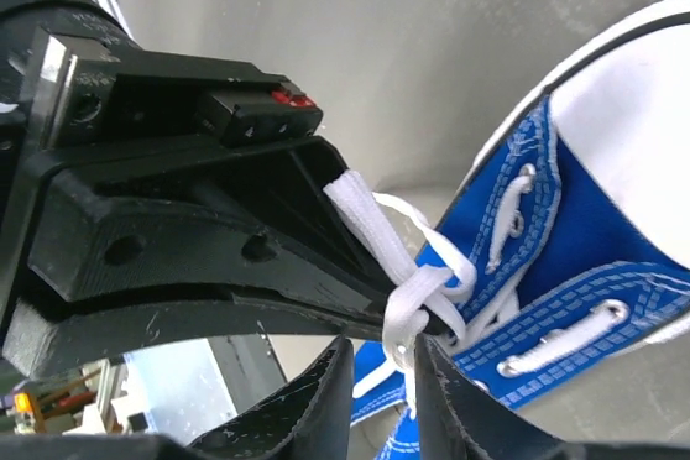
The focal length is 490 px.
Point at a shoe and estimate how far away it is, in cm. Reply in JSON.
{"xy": [620, 212], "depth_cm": 13.1}
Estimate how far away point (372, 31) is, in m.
0.245
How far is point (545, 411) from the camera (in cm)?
21.6
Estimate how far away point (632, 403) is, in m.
0.185
